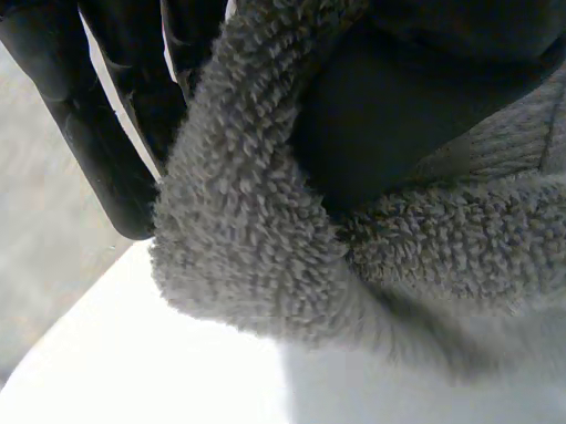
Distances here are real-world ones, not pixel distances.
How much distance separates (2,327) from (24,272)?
8.9 cm

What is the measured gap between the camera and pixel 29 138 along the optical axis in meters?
0.58

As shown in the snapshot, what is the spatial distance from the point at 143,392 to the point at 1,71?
47.2 centimetres

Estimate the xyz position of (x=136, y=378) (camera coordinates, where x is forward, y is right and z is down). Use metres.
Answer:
(0.361, -0.126, 0.143)

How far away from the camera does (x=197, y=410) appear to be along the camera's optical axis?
0.915 ft

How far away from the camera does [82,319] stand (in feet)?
1.86

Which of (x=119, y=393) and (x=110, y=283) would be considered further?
(x=110, y=283)

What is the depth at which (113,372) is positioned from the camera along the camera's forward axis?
15.55 inches

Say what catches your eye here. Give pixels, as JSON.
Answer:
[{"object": "towel", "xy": [268, 228]}]

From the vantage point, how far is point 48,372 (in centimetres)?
51.3

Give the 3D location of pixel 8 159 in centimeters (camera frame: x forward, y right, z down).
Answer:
(57.5, -37.6, -7.2)

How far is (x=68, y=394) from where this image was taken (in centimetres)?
42.6

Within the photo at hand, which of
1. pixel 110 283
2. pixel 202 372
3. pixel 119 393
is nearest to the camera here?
pixel 202 372

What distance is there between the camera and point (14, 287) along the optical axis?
606 mm

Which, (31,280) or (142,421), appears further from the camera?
(31,280)

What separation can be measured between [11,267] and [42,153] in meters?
0.17

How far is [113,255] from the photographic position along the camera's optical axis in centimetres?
65.6

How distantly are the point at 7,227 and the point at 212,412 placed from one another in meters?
0.48
